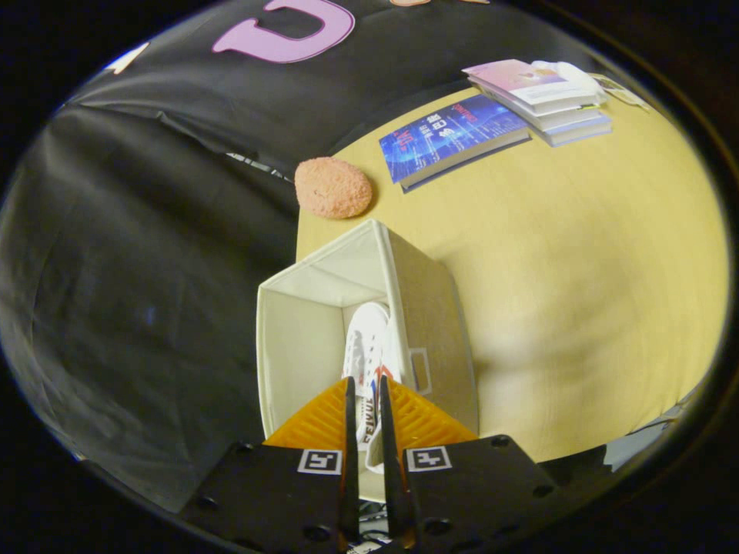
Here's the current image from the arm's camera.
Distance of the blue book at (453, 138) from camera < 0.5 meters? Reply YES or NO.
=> YES
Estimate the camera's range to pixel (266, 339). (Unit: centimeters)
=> About 26.7 centimeters
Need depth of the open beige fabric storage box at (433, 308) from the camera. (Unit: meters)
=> About 0.225 meters
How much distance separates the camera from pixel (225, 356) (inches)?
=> About 18.3 inches
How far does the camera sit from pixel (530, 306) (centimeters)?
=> About 25.2 centimeters
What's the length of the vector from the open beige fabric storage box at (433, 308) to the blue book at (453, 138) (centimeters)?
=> About 33.3 centimeters
